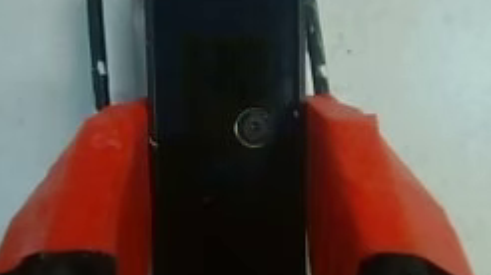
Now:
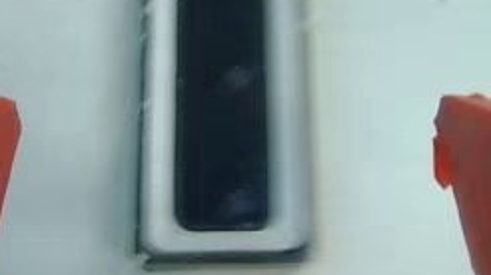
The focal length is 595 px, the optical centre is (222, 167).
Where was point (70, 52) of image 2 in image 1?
[9, 120]
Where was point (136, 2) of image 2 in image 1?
[89, 40]
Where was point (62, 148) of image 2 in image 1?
hidden
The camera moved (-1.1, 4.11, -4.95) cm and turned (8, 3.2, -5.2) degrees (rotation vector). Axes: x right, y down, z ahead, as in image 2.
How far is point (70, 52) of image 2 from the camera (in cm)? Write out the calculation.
In image 1: (9, 120)
Lens distortion: small
Corrected for the turn = (9, 120) rotated by (-8, -3.2, 5.2) degrees = (-27, 182)
Disparity in y = 182 - 52 = 130 px
Pixels from centre = 182 - 167 = 15 px
Depth = (focal length · move down - pixels from centre · move ahead) / disparity = (595 · 4.11 - 15 · (-4.95)) / 130 = (2445.45 - (-74.25)) / 130 = 2519.7 / 130 = 19.4 cm
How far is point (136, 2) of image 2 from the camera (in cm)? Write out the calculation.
In image 1: (89, 40)
Lens distortion: small
Corrected for the turn = (89, 40) rotated by (-8, -3.2, 5.2) degrees = (65, 111)
Disparity in y = 111 - 2 = 109 px
Pixels from centre = 111 - 167 = -56 px
Depth = (focal length · move down - pixels from centre · move ahead) / disparity = (595 · 4.11 - (-56) · (-4.95)) / 109 = (2445.45 - 277.2) / 109 = 2168.25 / 109 = 19.9 cm
